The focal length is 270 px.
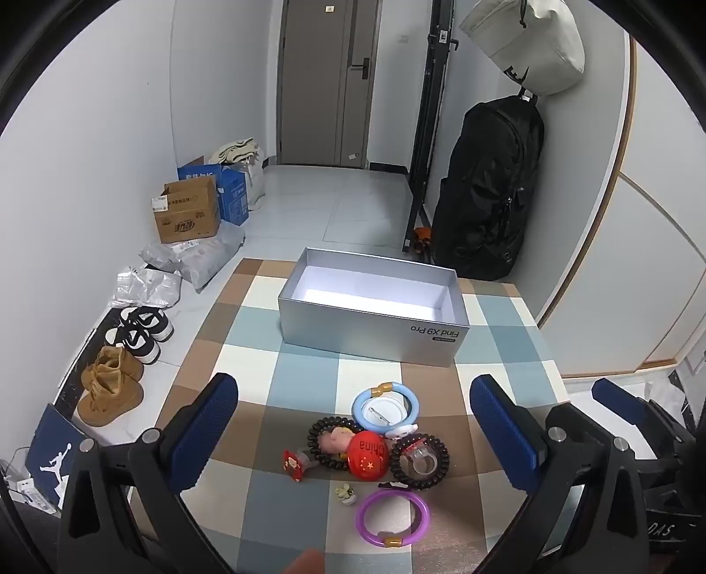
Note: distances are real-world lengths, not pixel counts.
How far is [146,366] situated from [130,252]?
19.11 inches

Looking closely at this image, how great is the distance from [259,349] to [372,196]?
172.4cm

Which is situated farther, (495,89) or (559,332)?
(495,89)

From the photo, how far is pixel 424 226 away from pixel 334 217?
501 mm

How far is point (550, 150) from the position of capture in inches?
14.82

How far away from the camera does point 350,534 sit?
0.15 m

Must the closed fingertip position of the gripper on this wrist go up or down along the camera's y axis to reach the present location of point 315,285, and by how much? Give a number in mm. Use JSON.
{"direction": "up", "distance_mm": 54}

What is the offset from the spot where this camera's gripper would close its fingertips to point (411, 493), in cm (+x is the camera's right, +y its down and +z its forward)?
(4.4, 10.7, 3.0)

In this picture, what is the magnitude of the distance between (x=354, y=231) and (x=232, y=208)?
0.64 metres

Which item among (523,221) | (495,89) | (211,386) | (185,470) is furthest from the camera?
(495,89)

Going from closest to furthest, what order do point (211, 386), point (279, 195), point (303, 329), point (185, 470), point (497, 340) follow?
point (185, 470) < point (211, 386) < point (303, 329) < point (497, 340) < point (279, 195)

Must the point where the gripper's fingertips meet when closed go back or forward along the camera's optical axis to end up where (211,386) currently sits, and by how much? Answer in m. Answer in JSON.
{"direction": "back", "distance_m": 0.042}

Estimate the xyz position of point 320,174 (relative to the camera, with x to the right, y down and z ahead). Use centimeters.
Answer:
(-27.3, -107.5, 212.0)

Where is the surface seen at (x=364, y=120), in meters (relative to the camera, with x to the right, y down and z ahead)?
(0.109, -1.596, 2.027)

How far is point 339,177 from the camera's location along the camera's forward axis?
208.2cm

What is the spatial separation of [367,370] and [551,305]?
41.9cm

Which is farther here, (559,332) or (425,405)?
(559,332)

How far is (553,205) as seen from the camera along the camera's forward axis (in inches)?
15.57

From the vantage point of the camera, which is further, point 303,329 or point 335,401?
point 303,329

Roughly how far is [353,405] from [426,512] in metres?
0.11

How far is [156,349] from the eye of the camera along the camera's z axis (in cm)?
68.9

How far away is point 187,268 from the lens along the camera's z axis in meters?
0.89

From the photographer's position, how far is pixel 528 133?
364 mm

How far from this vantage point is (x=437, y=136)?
47.74 inches

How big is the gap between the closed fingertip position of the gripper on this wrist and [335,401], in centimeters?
12.4

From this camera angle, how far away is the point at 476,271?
1.806 feet

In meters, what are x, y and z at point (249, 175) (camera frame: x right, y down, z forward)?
(-0.562, -0.687, 1.307)
